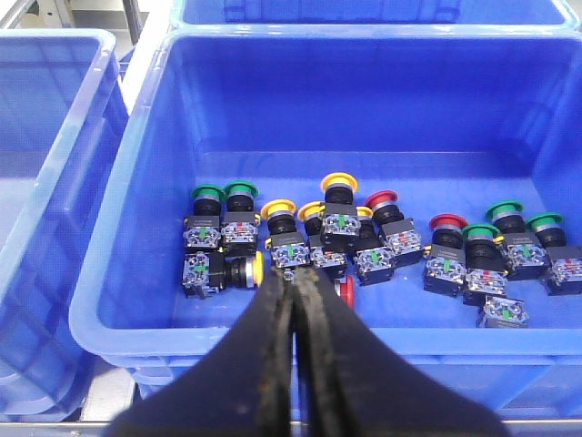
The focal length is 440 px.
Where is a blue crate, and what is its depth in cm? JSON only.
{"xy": [53, 86], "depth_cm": 47.9}
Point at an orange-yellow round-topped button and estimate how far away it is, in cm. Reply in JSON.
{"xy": [334, 177], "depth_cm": 46.2}
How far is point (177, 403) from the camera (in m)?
0.062
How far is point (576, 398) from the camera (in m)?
0.333
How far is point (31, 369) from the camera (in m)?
0.304
